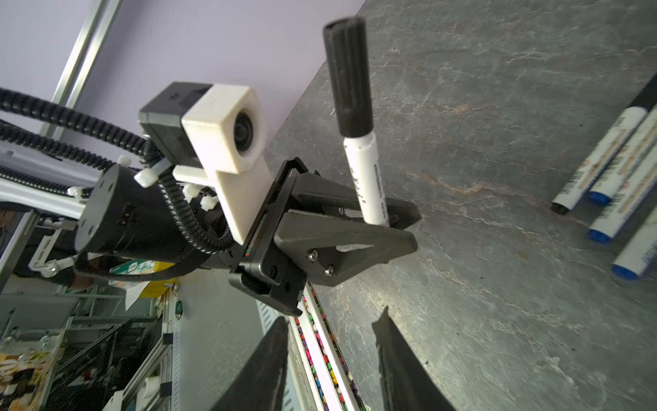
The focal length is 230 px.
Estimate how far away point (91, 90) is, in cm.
49.0
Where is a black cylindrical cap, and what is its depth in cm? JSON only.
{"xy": [345, 39], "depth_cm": 6.4}
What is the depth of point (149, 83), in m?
0.522
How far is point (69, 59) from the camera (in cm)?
42.9
